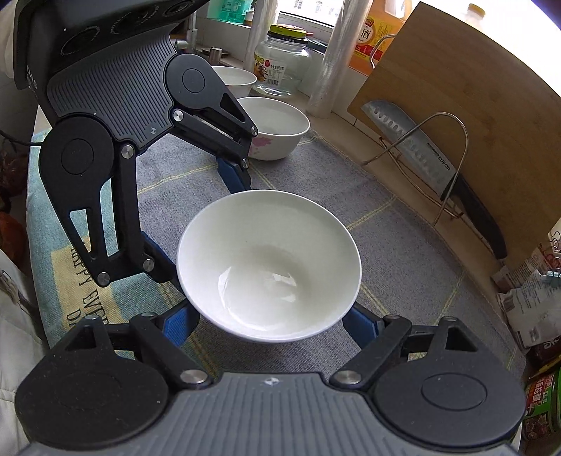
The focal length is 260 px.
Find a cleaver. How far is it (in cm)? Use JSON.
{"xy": [429, 163], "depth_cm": 30.1}
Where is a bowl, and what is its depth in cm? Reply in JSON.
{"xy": [267, 263], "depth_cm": 17.5}
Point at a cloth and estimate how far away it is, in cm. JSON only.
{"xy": [413, 277], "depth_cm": 26.4}
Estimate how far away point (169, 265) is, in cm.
14.0
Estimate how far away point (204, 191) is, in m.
0.28
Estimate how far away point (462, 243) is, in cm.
32.8
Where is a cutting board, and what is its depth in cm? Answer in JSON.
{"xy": [439, 64], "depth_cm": 25.3}
